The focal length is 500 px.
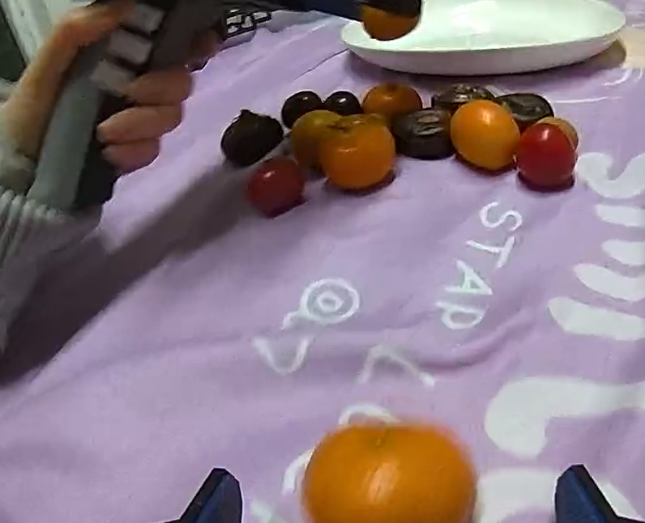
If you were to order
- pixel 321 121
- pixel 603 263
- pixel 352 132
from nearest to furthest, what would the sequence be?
1. pixel 603 263
2. pixel 352 132
3. pixel 321 121

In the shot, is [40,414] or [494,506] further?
[40,414]

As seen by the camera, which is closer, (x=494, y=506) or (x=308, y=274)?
(x=494, y=506)

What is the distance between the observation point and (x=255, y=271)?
24.0 cm

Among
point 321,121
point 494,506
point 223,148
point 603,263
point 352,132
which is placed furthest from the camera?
point 223,148

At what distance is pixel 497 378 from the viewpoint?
0.511ft

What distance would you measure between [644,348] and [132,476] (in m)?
0.190

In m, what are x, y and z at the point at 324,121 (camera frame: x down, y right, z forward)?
(-0.082, -0.001, 0.284)

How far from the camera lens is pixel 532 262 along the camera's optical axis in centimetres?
19.3

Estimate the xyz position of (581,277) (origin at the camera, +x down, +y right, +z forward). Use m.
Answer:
(0.004, 0.102, 0.179)

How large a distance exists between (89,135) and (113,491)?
0.148 meters

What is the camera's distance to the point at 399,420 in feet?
0.508

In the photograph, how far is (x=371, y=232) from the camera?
0.238 meters

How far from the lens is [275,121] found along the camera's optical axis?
34.2cm

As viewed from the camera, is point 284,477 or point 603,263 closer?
point 284,477

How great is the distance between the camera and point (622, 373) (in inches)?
5.52

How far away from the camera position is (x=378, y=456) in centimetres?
11.2

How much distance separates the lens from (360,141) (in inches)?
9.88

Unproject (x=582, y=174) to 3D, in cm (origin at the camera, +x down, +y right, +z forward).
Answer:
(-5.0, 13.1, 23.1)

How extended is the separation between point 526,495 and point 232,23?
2.369 feet

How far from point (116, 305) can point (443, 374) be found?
17.8cm

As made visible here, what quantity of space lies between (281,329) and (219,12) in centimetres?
15.1

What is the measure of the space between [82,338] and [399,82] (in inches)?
11.65
